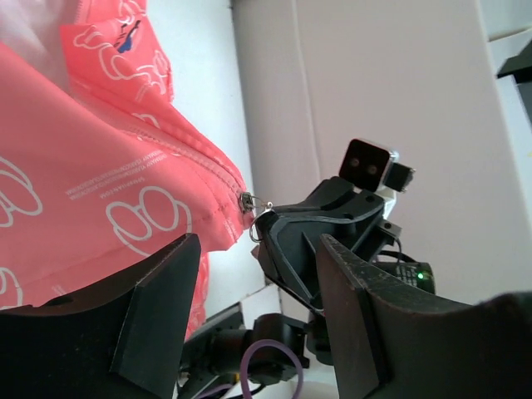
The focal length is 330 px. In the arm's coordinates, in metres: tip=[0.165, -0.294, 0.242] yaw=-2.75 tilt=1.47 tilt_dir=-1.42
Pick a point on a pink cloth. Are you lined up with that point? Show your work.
Pink cloth: pixel (108, 174)
Going straight down, the gripper lands at: (205, 246)
Gap right in the picture ~ -0.033 m
Gap up in the picture ~ 0.032 m
Picture right, in the arm's axes = (cos(yaw), sin(yaw)) = (cos(-2.75), sin(-2.75)) = (-0.924, -0.382)
Picture up, in the arm's axes = (-sin(yaw), cos(yaw)) = (0.382, -0.924)
Move = gap right * picture right + gap up * picture up = -0.033 * (-0.924, -0.382) + 0.032 * (0.382, -0.924) = (0.043, -0.017) m
Target = tip + move = (0.165, -0.294) + (0.043, -0.017) = (0.208, -0.311) m
Distance to move = sqrt(0.043**2 + (-0.017)**2) = 0.046 m
Lined up (within 0.02 m)? 0.046 >= 0.02, so no
